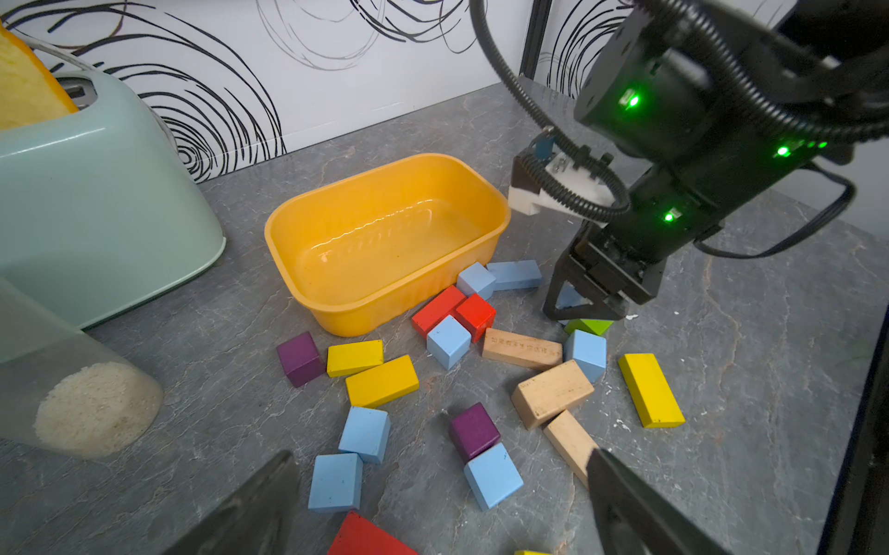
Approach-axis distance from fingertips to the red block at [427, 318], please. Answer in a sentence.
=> Counting only the direction the gripper points, the red block at [427, 318] is ahead of the jaw tips by 202 millimeters.
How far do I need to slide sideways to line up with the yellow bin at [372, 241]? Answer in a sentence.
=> The side offset from the fingertips to the yellow bin works out to 87 millimeters left.
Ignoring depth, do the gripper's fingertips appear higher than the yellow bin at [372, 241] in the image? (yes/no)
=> No.
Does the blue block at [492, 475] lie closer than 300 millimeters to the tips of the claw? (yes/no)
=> Yes.
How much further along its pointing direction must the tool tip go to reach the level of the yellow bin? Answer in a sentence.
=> Projected onto the approach axis, the distance from the fingertips to the yellow bin comes to 306 millimeters.
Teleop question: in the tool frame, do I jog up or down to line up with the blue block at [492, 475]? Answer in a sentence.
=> For pointing at the blue block at [492, 475], the required vertical shift in the gripper's frame is down.
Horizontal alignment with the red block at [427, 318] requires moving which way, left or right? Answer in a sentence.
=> Measured against the claw, the red block at [427, 318] lies left.
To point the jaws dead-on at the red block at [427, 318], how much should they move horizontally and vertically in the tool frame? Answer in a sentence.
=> Aligning the claw with the red block at [427, 318] in gripper coordinates takes 14 millimeters left and 87 millimeters down.
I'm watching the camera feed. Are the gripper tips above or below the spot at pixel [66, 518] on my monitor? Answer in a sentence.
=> In the image, the gripper tips are above the spot at pixel [66, 518].
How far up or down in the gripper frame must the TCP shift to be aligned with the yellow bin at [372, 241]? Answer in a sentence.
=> The gripper's vertical error to the yellow bin at [372, 241], expressed in its own frame, is 48 millimeters down.
